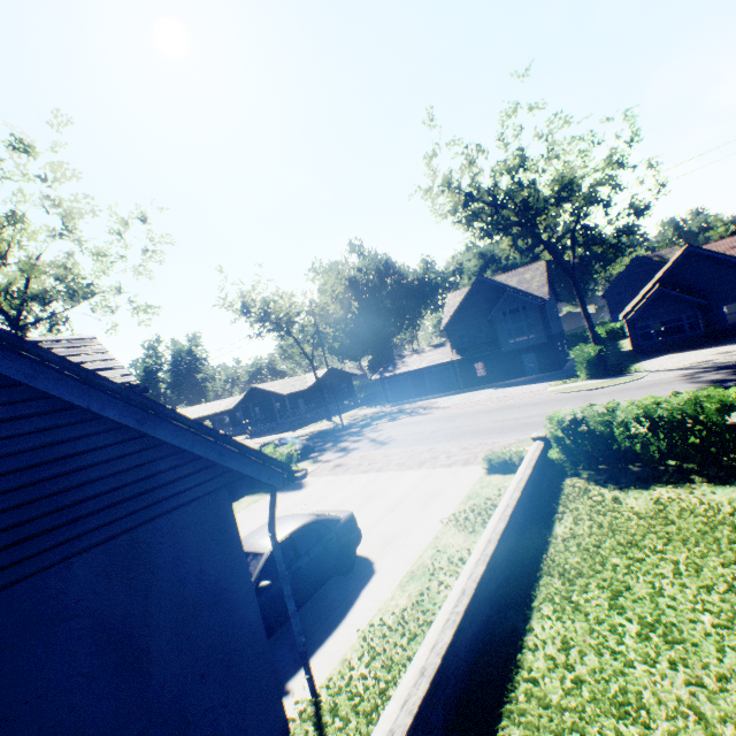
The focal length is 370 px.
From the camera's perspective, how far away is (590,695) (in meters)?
4.45

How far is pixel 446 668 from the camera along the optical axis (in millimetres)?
4789

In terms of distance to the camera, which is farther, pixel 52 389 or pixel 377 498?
pixel 377 498

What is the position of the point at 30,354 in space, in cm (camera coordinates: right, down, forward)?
(-303, -12, 331)

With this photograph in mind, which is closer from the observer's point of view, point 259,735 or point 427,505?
point 259,735

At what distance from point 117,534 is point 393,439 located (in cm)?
1968

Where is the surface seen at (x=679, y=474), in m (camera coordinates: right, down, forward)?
(7.92, 2.71, 9.38)

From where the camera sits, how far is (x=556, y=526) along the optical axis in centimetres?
848

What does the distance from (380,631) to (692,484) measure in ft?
26.3

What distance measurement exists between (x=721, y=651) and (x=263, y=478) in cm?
622

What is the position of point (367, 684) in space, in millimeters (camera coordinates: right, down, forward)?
(-9, 4685, 5441)

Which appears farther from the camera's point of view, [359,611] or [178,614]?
[359,611]

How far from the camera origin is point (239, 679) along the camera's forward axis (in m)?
4.66

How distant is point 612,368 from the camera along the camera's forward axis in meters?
27.6

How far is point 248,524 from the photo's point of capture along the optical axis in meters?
14.1

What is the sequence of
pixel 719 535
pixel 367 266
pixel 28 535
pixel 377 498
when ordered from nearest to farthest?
pixel 28 535
pixel 719 535
pixel 377 498
pixel 367 266

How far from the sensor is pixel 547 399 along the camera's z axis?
22922 mm

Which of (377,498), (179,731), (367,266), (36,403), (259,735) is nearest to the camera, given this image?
(36,403)

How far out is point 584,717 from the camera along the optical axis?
4.23 meters

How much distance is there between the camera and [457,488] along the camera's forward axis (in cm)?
1231

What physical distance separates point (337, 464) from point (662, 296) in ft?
95.9

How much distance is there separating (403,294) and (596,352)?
161ft

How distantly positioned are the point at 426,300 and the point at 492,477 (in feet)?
207
